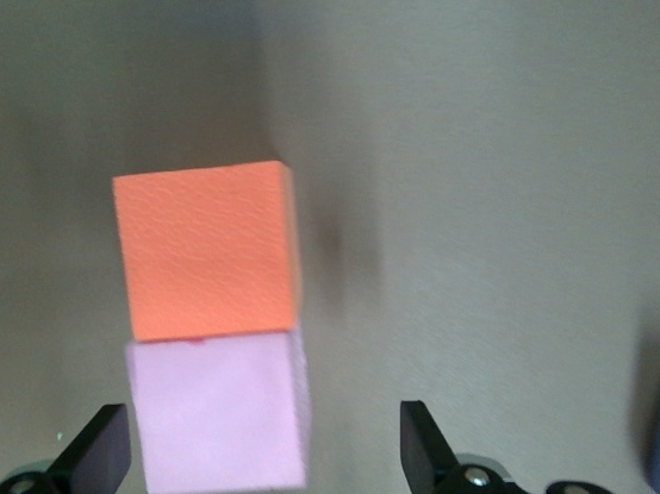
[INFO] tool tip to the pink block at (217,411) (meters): 0.019
